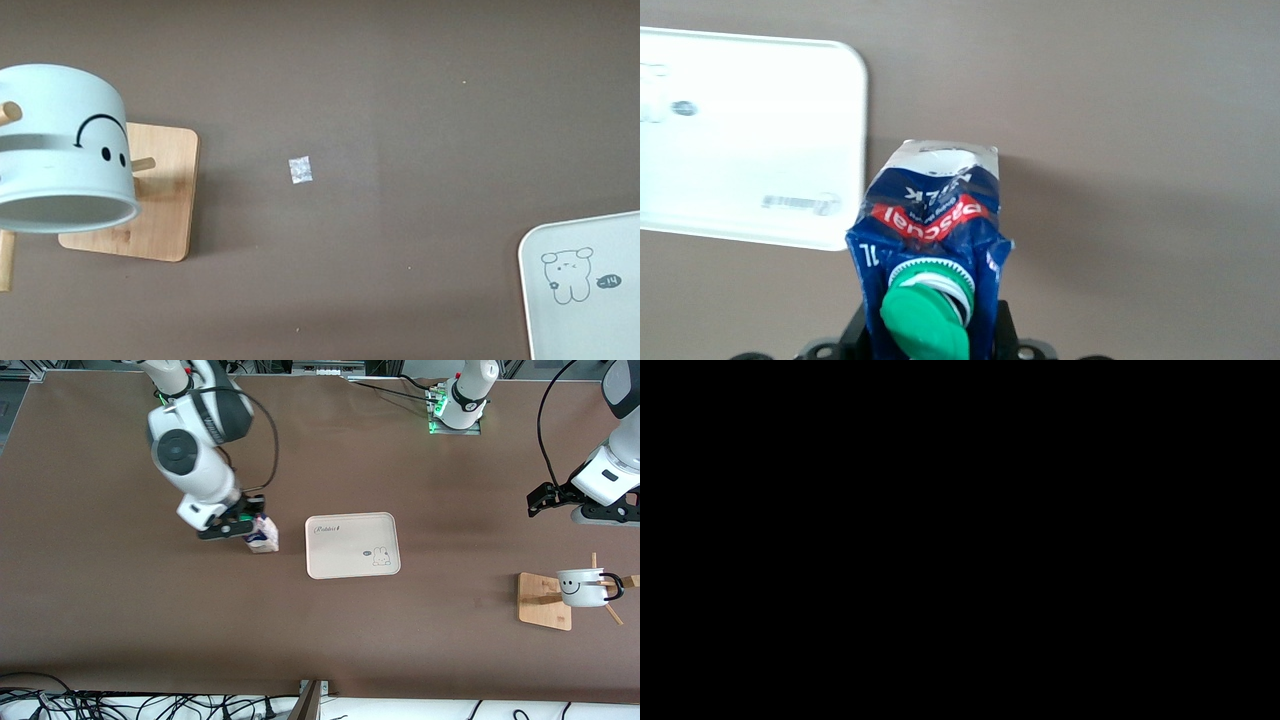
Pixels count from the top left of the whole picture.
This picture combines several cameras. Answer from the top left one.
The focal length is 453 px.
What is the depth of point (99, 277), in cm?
56.4
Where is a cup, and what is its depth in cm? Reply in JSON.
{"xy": [55, 149], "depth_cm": 26.2}
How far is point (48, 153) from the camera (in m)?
0.26
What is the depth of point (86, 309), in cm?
56.6
